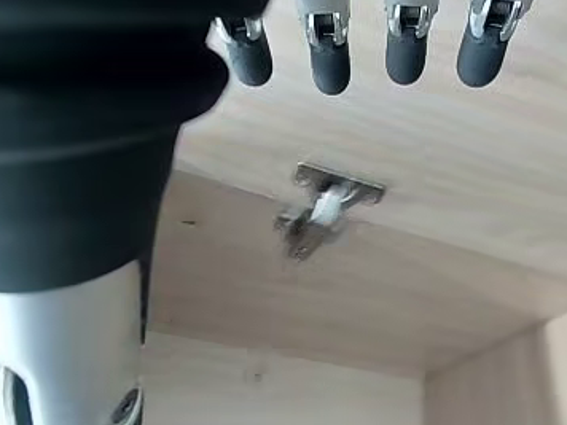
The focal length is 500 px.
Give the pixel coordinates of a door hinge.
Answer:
(320,212)

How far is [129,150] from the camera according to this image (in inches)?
2.39

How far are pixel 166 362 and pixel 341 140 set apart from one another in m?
0.36

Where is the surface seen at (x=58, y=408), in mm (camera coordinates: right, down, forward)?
(-30, 26, 70)

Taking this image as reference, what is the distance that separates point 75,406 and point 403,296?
1.418ft

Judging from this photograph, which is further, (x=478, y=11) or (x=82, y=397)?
(x=478, y=11)

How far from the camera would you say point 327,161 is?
1.112 ft

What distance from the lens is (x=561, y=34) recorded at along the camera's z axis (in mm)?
257

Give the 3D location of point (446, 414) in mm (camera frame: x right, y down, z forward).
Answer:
(186, 229, 575)

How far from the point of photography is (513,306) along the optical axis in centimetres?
46.8

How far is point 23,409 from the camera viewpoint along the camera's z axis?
6.9cm

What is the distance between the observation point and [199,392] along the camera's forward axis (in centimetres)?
57.0

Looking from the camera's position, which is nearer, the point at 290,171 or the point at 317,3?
the point at 317,3

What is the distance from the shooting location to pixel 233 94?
302 mm

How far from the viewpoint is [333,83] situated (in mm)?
193

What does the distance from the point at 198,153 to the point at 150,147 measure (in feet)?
0.93

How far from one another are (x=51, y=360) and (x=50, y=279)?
0.48 inches

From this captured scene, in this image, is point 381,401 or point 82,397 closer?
point 82,397
